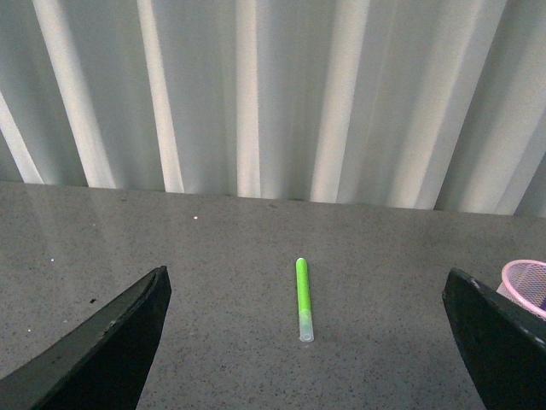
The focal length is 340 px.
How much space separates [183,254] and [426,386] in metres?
0.363

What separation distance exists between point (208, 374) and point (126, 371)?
0.313m

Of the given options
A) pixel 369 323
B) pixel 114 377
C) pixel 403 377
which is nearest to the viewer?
pixel 114 377

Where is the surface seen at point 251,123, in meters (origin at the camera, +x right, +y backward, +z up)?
(-0.038, -0.597, 0.151)

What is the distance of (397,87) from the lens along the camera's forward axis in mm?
578

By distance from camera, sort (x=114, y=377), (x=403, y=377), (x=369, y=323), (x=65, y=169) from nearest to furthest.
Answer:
(x=114, y=377) → (x=403, y=377) → (x=369, y=323) → (x=65, y=169)

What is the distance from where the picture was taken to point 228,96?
0.596 metres

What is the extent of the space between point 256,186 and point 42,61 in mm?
433

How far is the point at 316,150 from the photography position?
630 mm

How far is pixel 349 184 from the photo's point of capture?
25.88 inches

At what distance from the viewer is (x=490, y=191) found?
25.26 inches

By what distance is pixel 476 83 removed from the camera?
21.21 inches

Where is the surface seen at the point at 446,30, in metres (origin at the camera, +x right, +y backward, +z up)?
(0.262, -0.509, 0.270)

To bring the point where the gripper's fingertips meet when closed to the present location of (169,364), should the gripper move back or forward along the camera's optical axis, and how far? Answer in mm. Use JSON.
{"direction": "forward", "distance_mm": 264}

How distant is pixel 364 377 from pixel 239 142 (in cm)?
43.3

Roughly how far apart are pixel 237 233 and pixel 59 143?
422mm

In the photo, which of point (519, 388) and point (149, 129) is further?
point (149, 129)

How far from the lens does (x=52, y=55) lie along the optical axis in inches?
21.58

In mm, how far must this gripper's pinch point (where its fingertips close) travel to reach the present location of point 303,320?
332

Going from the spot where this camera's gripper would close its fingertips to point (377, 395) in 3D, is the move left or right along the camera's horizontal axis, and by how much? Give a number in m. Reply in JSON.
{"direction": "right", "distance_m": 0.098}

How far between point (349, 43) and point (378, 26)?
5.0 centimetres

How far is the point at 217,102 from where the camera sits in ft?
2.002

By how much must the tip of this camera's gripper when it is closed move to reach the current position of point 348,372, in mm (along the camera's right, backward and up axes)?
(73, -264, -154)

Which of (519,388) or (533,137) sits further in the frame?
(533,137)

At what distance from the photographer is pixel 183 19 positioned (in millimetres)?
526

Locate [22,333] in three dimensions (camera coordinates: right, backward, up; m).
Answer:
(-0.290, -0.391, -0.143)

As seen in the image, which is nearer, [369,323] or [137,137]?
[369,323]
